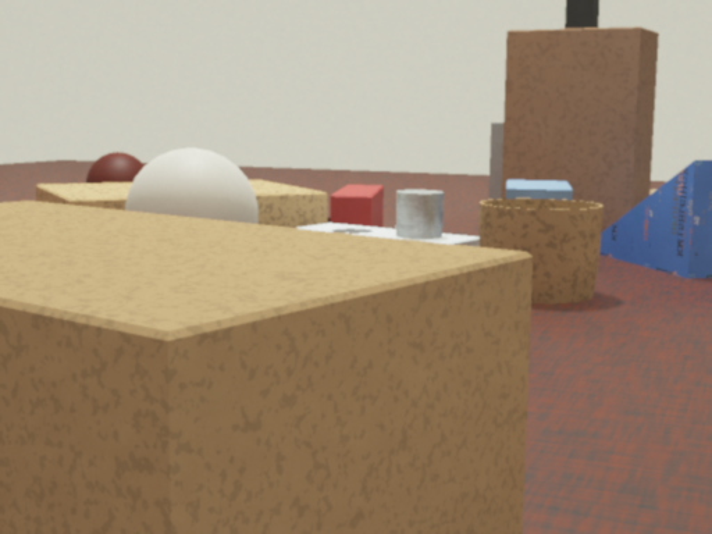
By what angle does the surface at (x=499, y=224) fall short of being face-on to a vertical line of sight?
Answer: About 89°.
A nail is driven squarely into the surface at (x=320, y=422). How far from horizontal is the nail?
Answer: About 0°.
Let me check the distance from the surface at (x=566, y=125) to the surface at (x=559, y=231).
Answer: About 23 cm.
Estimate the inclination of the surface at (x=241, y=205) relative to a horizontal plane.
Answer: About 77°.
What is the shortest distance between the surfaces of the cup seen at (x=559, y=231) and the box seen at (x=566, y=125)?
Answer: About 18 cm.
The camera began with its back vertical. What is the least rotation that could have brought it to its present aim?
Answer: About 9°.
